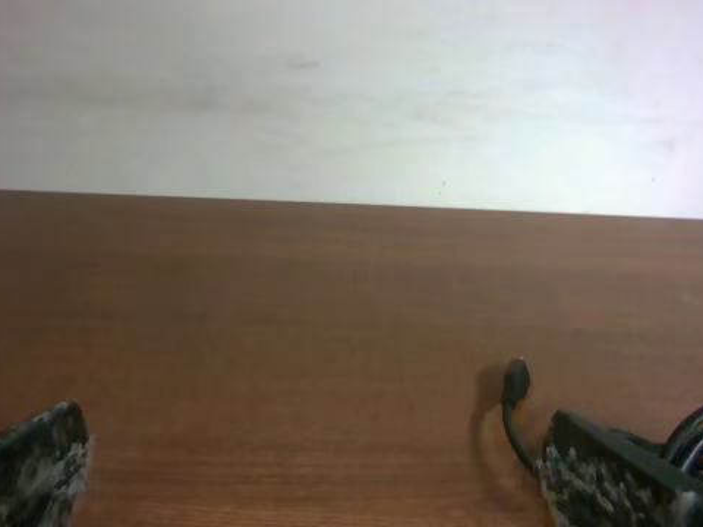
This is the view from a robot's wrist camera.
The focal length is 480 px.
Question: Compare the depth of pixel (585, 407) and pixel (621, 309); which is closer to the camera? Tell me briefly.
Answer: Out of pixel (585, 407) and pixel (621, 309), closest to the camera is pixel (585, 407).

Question: Of the two, pixel (689, 261) and pixel (377, 445), which one is farther back? Tell me briefly.
Answer: Checking pixel (689, 261) against pixel (377, 445), the farther from the camera turns out to be pixel (689, 261).

Question: Pixel (621, 309) to pixel (585, 407), how far, in inches? Tell me briefly.
Answer: The distance from pixel (621, 309) to pixel (585, 407) is 6.1 inches.

Question: closer to camera: pixel (125, 382) or pixel (132, 456)? Tell me briefly.
Answer: Between pixel (125, 382) and pixel (132, 456), the one closer to the camera is pixel (132, 456).

